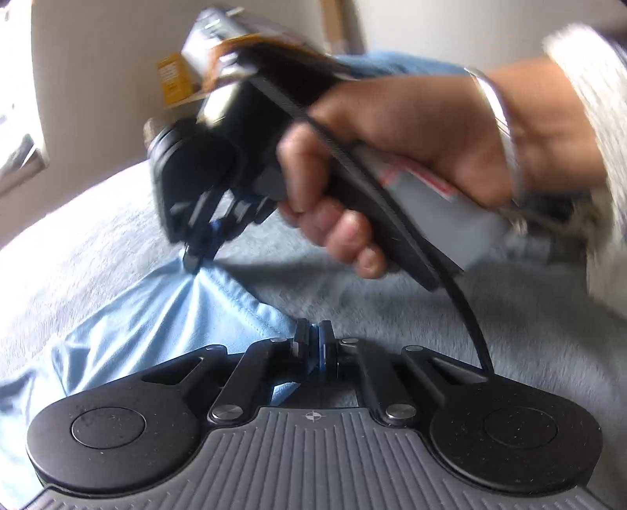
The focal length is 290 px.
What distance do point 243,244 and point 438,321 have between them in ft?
0.56

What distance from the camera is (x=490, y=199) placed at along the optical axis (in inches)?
3.94

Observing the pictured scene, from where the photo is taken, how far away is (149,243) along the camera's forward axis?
0.919ft

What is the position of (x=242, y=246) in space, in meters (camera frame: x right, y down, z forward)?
(-0.062, -0.011, 0.250)

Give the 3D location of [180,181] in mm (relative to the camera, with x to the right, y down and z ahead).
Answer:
(-67, -39, 133)

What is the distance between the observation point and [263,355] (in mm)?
93

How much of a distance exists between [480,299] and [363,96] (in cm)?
13.4

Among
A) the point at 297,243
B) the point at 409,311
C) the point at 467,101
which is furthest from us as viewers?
the point at 297,243

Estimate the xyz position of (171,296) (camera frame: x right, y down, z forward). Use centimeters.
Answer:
(-10.7, 2.8, 20.1)

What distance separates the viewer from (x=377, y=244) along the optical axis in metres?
0.13

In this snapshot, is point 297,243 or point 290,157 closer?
point 290,157

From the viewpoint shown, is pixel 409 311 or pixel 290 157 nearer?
pixel 290 157

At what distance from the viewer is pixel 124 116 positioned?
1151 millimetres

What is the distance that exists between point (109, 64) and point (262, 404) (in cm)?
169.8

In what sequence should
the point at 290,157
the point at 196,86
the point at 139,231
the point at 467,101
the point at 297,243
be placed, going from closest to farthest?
the point at 467,101 < the point at 290,157 < the point at 297,243 < the point at 139,231 < the point at 196,86

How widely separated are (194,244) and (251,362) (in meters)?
0.14

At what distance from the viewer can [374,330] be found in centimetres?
15.7

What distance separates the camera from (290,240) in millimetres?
247

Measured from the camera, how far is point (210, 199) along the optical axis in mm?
171

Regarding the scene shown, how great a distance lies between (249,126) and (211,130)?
0.060 ft

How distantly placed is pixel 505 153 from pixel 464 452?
0.10m

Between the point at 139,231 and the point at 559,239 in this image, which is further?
the point at 139,231

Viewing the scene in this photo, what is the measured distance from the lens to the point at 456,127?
9.5cm
